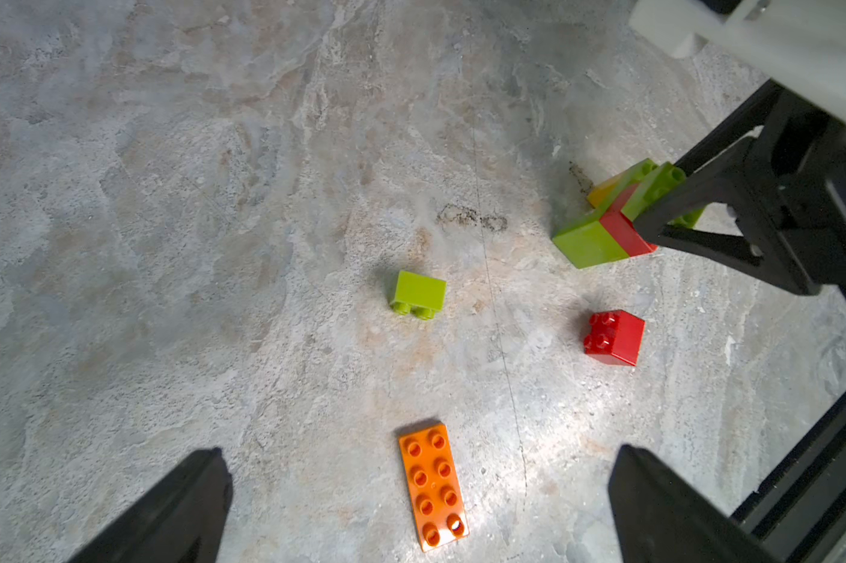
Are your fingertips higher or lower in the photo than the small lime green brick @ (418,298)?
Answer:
lower
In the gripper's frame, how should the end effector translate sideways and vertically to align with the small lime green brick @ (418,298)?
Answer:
right: 0.1 cm / down: 6.1 cm
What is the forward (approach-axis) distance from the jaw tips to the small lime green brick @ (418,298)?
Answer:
15.3 cm
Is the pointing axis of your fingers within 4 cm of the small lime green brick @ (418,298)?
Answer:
no
